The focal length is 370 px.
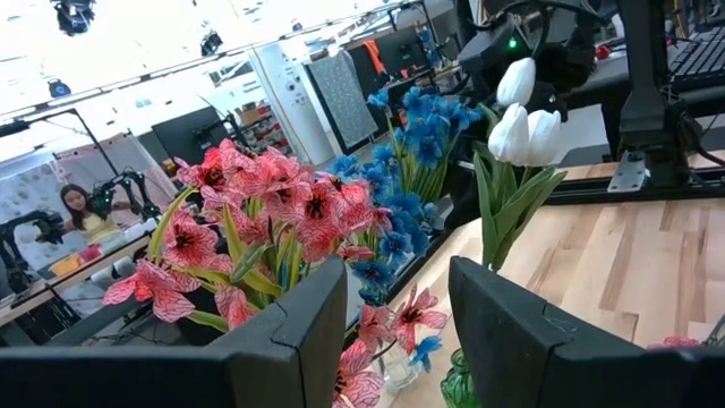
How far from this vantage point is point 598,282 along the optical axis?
50.0cm

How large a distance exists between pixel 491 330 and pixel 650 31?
0.652 meters

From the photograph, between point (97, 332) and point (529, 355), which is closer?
point (529, 355)

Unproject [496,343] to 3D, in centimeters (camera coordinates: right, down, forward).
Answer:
(2.7, 2.8, 7.5)

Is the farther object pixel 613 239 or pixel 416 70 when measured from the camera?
pixel 416 70

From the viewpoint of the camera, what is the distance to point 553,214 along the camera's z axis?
0.698 meters

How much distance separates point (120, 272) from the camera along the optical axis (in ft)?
8.354

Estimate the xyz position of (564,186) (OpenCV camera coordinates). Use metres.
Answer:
(0.405, -0.043, 0.743)

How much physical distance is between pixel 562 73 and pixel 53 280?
112.15 inches

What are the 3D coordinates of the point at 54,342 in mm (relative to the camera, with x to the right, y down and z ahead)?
(-1905, 829, 2224)

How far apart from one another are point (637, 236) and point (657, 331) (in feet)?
0.642

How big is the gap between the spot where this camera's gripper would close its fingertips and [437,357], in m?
0.437

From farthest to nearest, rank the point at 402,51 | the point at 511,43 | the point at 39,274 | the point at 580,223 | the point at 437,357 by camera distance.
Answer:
the point at 402,51
the point at 39,274
the point at 580,223
the point at 437,357
the point at 511,43

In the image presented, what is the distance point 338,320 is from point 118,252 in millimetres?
2757

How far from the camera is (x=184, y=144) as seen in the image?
9.641ft

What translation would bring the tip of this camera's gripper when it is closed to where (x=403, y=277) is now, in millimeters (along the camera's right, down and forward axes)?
(62, 113, 587)

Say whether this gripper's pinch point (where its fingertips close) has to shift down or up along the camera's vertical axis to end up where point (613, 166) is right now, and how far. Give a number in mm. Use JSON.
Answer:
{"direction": "up", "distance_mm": 105}

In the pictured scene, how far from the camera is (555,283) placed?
53.2 centimetres

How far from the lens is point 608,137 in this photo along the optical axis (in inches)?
36.15

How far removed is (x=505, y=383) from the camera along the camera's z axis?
7.2 cm

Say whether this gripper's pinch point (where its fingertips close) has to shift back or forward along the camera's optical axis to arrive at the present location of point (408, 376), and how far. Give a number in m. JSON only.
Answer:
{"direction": "forward", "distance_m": 0.363}

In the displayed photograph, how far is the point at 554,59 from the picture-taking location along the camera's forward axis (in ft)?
1.325

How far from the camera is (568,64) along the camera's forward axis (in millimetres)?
410

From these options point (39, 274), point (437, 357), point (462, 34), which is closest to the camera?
point (437, 357)

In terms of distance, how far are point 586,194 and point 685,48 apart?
0.646m

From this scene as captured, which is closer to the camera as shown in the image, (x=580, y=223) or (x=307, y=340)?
(x=307, y=340)

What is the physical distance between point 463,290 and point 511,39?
1.224 feet
